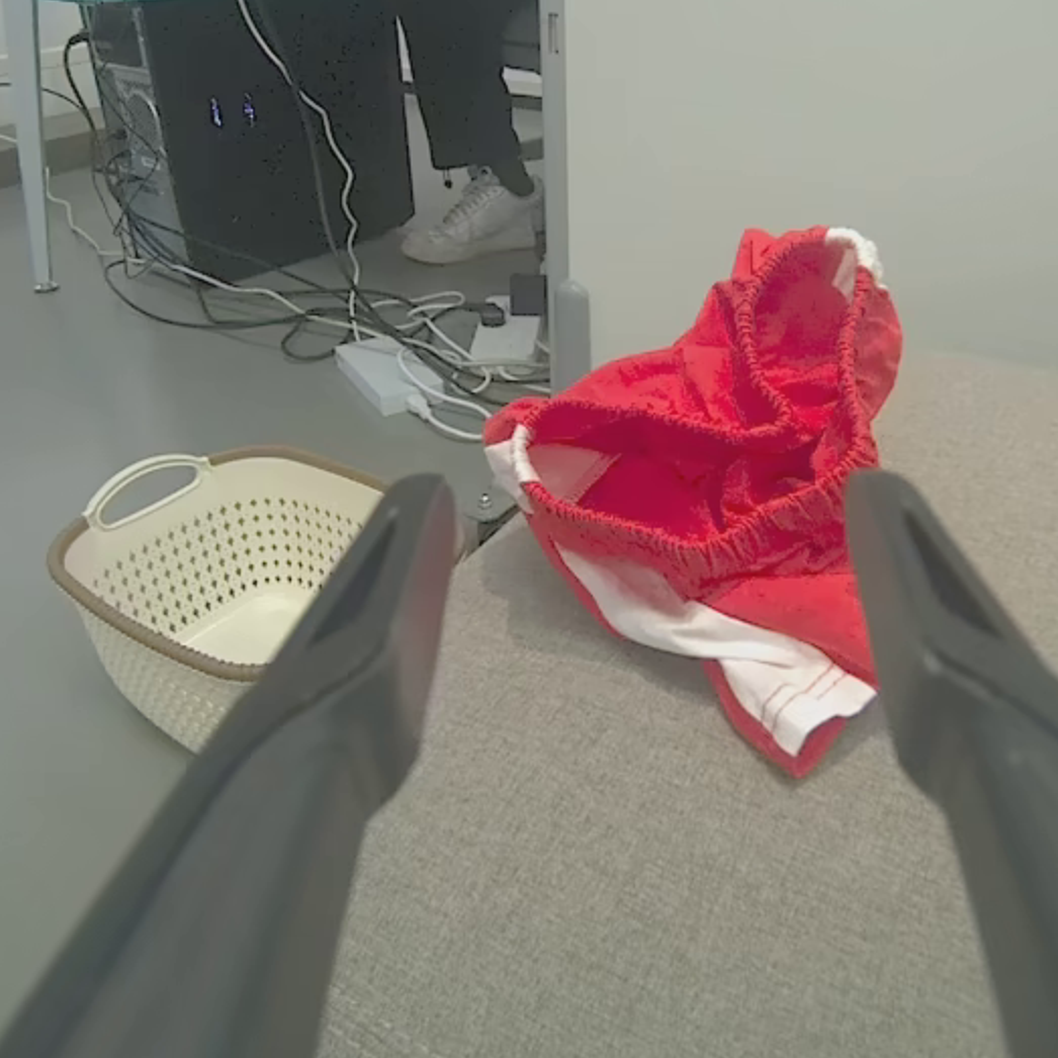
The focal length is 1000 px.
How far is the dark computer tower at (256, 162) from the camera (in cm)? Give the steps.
Actual size ~ 44.9 cm
Edges: (238, 7), (269, 270)
Apparent size = sqrt((269 - 238)**2 + (270 - 7)**2) = 265 px
Depth = focal length * actual size / apparent size = 1000 * 44.9 / 265 = 169.4 cm
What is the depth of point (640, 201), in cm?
98.2
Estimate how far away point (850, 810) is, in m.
0.291
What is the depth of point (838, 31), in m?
0.828
